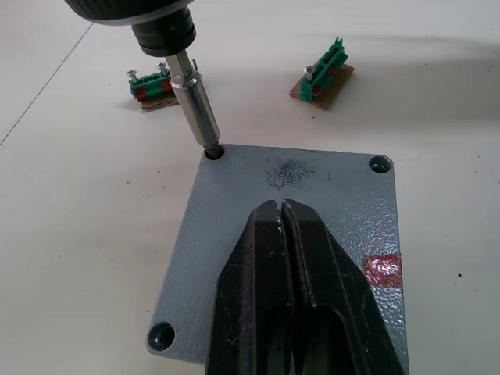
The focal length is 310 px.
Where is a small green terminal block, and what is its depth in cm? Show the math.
Location: (318, 77)
Edge pixels: (300, 97), (343, 45)
Apparent span = sqrt((343 - 300)^2 + (97 - 45)^2) = 67 px
Physical span ≈ 4.6 cm
Depth = focal length * physical span / apparent span = 310 * 4.6 / 67 = 21.3 cm
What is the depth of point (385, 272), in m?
0.091
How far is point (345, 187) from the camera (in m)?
0.107
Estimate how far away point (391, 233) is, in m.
0.096
